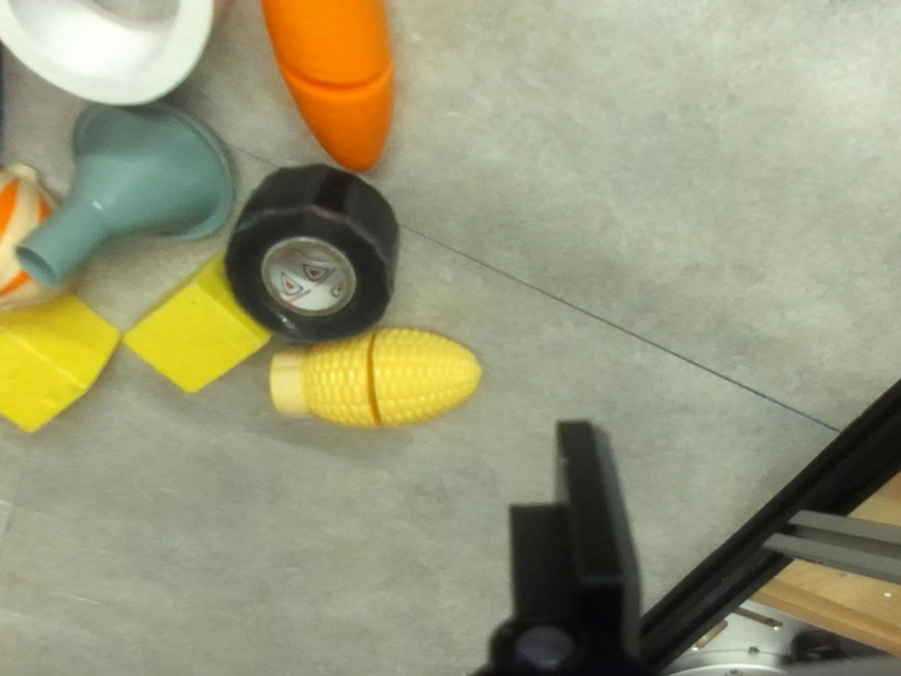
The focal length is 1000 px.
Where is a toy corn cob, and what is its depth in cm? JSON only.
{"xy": [382, 379], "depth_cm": 36.7}
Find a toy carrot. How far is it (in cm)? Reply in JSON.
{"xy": [328, 48], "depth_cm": 28.3}
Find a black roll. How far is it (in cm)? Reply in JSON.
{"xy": [311, 256], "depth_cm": 33.2}
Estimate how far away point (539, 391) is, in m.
0.412
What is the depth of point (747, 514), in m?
0.459
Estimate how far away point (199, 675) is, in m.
0.572
